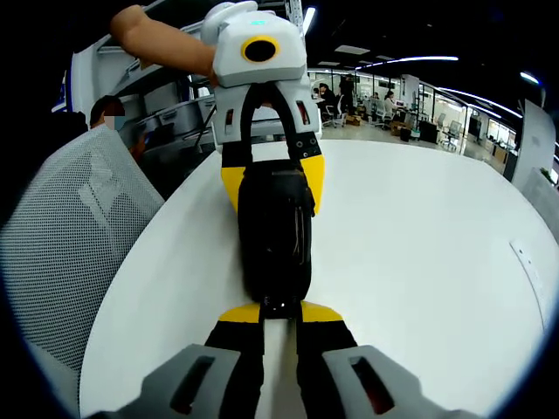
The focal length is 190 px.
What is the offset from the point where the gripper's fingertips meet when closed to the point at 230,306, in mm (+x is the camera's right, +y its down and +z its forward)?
(-46, 10, 4)

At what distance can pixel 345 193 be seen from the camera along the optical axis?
0.249 m

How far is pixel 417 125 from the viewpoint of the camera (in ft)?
10.683

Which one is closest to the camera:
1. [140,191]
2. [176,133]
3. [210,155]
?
[140,191]

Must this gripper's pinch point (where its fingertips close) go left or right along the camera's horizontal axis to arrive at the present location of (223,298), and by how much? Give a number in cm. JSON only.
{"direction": "left", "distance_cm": 5.3}

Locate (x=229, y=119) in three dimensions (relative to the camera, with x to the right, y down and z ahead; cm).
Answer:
(-4.7, -8.4, 14.0)

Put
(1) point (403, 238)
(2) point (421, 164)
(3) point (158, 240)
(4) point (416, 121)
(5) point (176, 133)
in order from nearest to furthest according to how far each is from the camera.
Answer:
(1) point (403, 238)
(3) point (158, 240)
(2) point (421, 164)
(5) point (176, 133)
(4) point (416, 121)

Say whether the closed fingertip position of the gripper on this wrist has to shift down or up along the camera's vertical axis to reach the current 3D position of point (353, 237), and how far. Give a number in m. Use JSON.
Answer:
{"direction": "up", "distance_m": 0.039}

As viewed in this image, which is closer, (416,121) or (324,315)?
(324,315)

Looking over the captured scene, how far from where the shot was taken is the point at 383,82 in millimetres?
4076

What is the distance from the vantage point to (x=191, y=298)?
0.441 feet

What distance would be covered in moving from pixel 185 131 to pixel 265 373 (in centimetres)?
139.3

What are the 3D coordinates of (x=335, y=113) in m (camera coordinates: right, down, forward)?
(1.262, -2.454, 3.806)

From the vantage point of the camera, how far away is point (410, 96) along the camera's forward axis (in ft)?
11.996

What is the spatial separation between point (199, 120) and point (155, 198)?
3.809 ft

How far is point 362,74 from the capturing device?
4212 millimetres

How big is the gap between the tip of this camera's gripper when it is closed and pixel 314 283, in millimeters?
28

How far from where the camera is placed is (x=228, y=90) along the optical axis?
0.448 feet

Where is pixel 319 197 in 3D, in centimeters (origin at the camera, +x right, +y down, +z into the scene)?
(3.0, -1.5, 15.0)

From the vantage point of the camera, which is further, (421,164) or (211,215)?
(421,164)

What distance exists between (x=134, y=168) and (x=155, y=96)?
2.040 m

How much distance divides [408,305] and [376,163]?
0.301 m

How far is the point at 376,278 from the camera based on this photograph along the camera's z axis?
0.454 ft

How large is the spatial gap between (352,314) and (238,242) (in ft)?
0.429

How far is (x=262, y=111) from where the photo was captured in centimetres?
99.7

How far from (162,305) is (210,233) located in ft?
0.330

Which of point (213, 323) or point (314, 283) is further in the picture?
point (314, 283)
